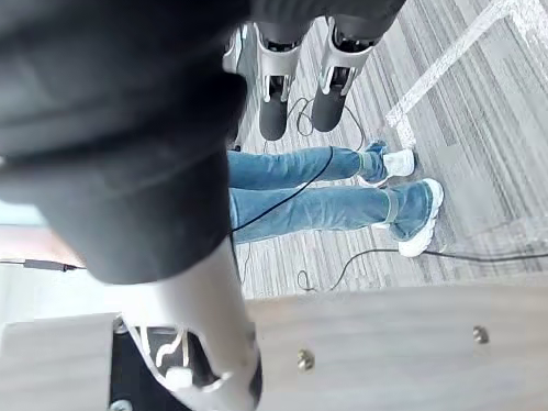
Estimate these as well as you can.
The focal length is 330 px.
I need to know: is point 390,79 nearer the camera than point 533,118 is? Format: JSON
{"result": false}

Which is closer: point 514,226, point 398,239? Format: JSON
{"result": "point 514,226"}

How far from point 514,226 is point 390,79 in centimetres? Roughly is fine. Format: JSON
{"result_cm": 61}

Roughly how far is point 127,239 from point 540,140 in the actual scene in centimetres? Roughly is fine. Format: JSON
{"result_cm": 91}

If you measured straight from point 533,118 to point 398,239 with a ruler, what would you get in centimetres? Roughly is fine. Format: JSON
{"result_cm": 44}

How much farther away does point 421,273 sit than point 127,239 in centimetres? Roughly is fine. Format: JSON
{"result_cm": 99}

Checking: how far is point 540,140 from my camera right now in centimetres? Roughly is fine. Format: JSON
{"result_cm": 75}

